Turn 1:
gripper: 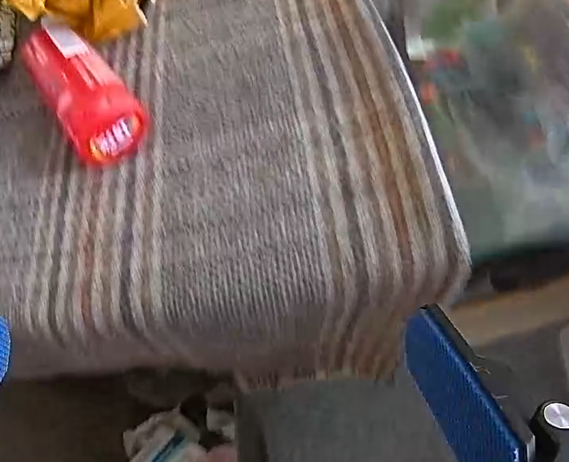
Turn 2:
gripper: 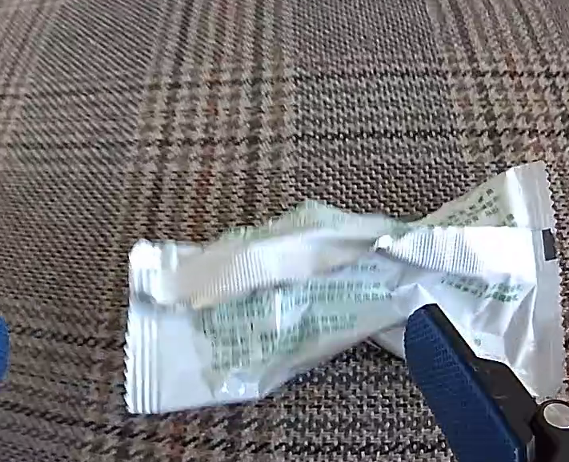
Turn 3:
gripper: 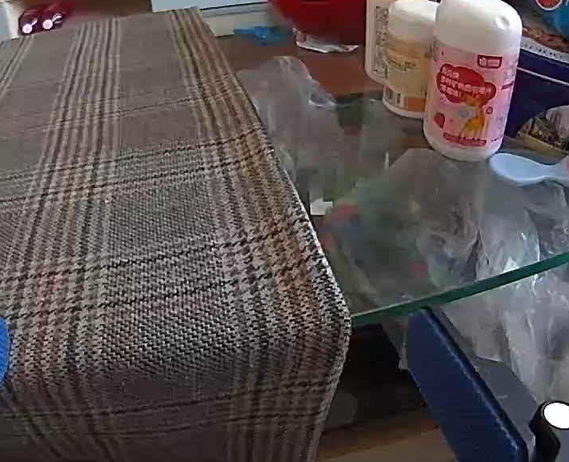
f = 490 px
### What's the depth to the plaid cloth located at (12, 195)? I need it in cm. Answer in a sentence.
The distance between the lens and the plaid cloth located at (12, 195) is 29.2 cm.

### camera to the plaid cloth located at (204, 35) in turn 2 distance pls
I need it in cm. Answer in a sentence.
The distance between the lens and the plaid cloth located at (204, 35) in turn 2 is 20.0 cm.

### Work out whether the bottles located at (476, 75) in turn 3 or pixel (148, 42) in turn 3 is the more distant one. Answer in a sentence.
Out of the bottles located at (476, 75) in turn 3 and pixel (148, 42) in turn 3, the one further from the camera is pixel (148, 42) in turn 3.

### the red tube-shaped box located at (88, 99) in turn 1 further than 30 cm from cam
No

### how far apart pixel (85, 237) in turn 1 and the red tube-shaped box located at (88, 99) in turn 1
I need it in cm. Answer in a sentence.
distance from pixel (85, 237) in turn 1 to the red tube-shaped box located at (88, 99) in turn 1 is roughly 5.8 cm

